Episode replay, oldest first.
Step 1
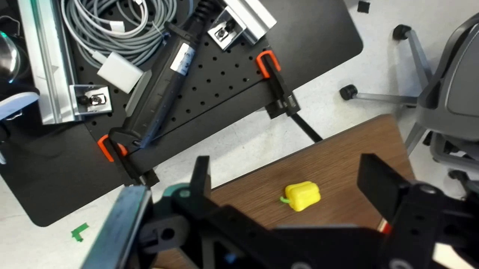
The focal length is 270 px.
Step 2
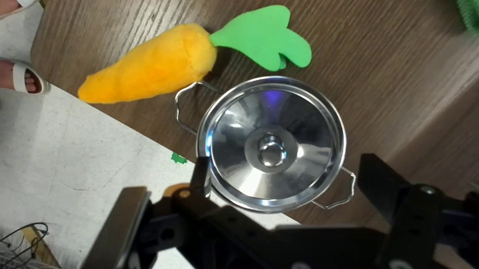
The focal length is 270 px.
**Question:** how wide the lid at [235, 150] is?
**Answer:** 102 mm.

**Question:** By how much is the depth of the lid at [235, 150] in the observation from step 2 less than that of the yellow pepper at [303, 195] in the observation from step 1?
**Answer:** 302 mm.

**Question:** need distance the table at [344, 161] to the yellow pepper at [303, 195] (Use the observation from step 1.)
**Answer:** 122 mm.

